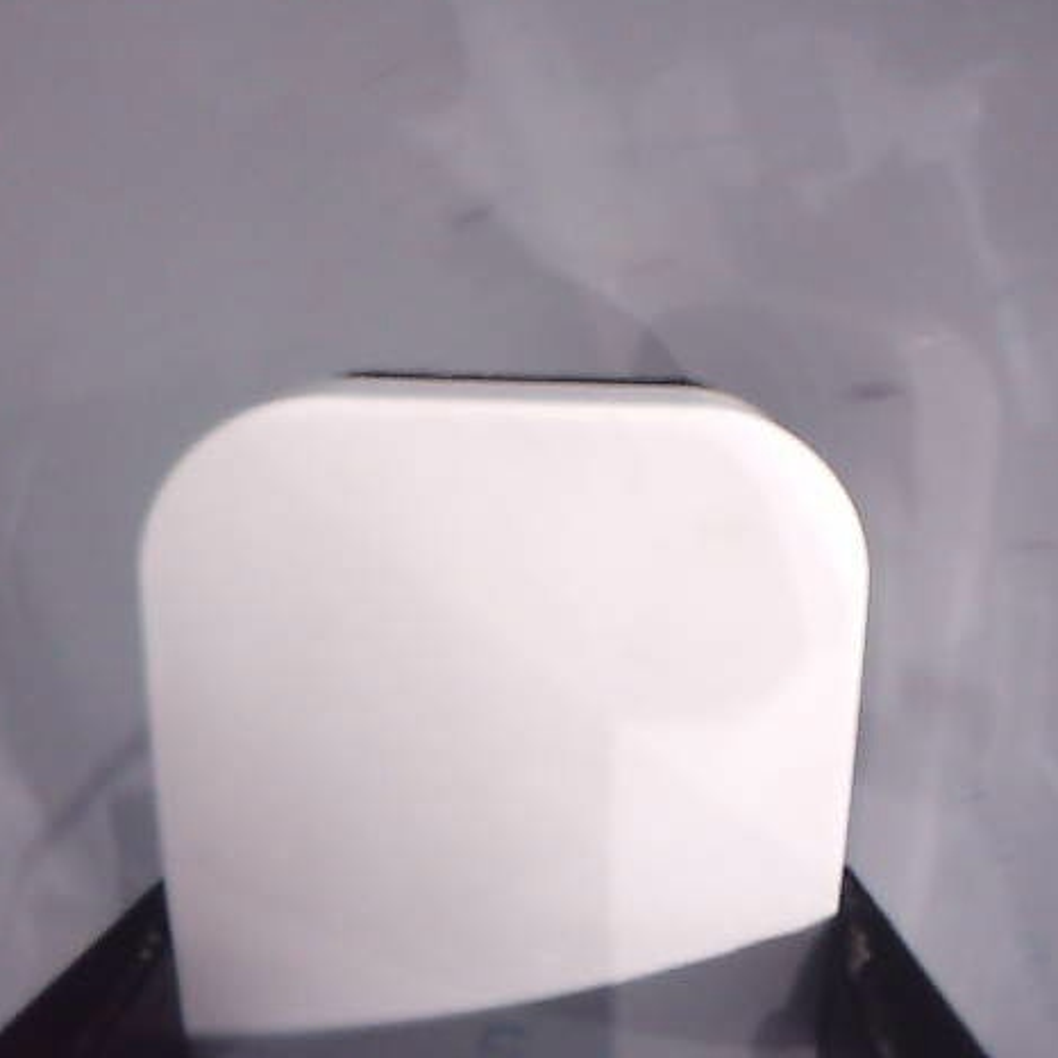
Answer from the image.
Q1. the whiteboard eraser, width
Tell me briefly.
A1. About 0.062 meters.

